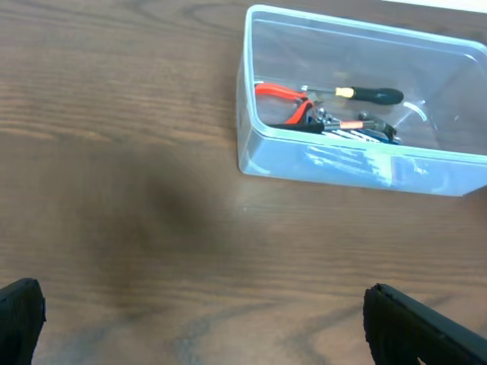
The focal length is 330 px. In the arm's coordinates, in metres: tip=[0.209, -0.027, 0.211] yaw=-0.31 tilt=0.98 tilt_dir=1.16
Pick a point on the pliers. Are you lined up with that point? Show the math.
Pliers: at (265, 87)
Going straight down, the gripper lands at: (163, 345)
Gap right in the image ≈ 0.111 m
Gap up in the image ≈ 0.307 m
Image right, in the arm's axes = (cos(yaw), sin(yaw)) = (cos(-0.31), sin(-0.31)) = (0.952, -0.305)
Image up, in the arm's axes = (-sin(yaw), cos(yaw)) = (0.305, 0.952)
Move = gap right × image right + gap up × image up = 0.111 × (0.952, -0.305) + 0.307 × (0.305, 0.952) = (0.199, 0.258) m
Goal = tip + move = (0.209, -0.027) + (0.199, 0.258) = (0.408, 0.231) m
Length of the move = √(0.199² + 0.258²) = 0.326 m
Lined up (within 0.02 m)? 0.326 ≥ 0.02, so no
